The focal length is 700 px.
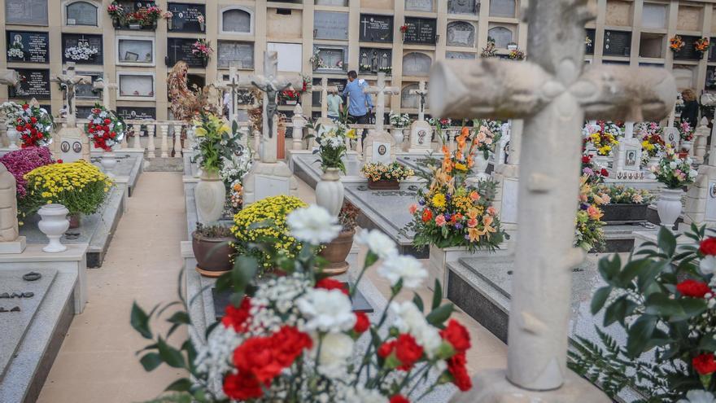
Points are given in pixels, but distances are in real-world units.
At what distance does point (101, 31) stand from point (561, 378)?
501 inches

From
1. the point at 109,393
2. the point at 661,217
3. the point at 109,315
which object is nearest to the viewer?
the point at 109,393

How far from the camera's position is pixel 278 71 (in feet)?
42.5

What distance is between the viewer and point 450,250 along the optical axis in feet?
16.9

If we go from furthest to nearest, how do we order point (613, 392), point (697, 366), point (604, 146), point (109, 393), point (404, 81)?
point (404, 81), point (604, 146), point (109, 393), point (613, 392), point (697, 366)

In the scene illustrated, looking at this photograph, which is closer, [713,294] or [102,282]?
[713,294]

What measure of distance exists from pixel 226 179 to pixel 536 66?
591 cm

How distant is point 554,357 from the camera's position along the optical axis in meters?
1.68

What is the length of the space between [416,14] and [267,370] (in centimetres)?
1364

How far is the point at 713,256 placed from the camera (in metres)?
1.85

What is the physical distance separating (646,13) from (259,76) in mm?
12337

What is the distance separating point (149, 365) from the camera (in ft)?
4.98

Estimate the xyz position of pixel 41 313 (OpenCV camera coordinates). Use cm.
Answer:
(-174, 61, 382)

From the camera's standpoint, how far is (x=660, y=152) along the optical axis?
10586 millimetres

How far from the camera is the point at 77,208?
587 centimetres

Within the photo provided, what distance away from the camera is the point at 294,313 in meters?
1.40

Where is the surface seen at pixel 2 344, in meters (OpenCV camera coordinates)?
(-1.67, 0.67, 3.27)

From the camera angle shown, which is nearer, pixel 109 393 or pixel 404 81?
pixel 109 393

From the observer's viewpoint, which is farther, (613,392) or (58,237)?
(58,237)

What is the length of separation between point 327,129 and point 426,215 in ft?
5.66

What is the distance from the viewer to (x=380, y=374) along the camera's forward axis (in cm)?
149

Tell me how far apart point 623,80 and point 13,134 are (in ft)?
33.4

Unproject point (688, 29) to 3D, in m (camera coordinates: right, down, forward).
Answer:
(7.34, -3.81, 15.44)
